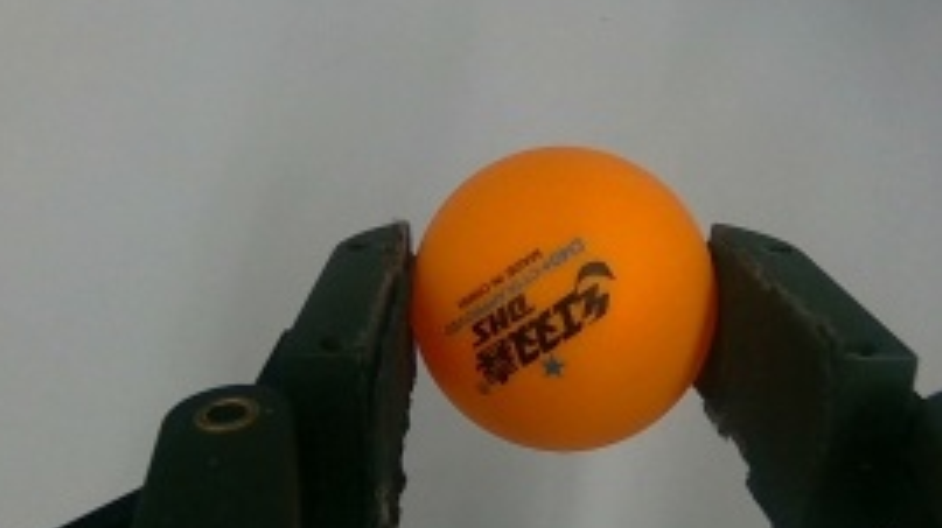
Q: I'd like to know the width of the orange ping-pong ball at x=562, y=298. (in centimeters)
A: Roughly 3.3 centimeters.
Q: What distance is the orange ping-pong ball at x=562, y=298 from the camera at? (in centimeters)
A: Roughly 7.6 centimeters.
